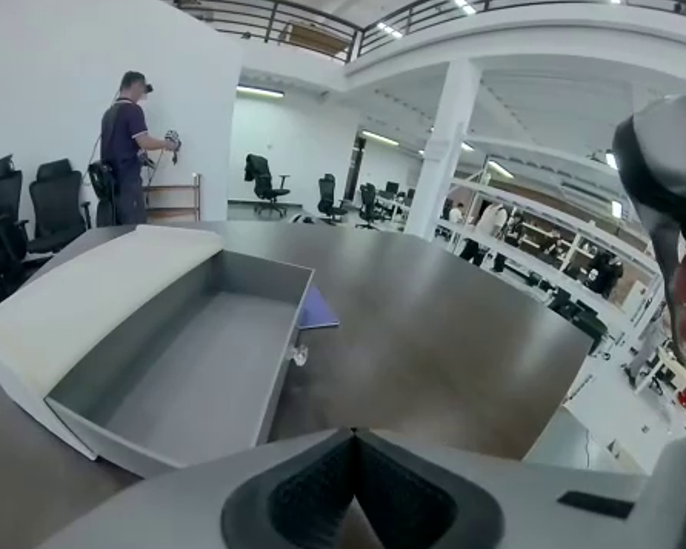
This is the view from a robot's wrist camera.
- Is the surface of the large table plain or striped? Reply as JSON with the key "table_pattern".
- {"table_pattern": "plain"}
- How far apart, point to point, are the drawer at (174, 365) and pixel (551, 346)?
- roughly 589mm
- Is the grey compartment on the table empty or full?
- Empty
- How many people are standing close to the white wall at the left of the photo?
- One
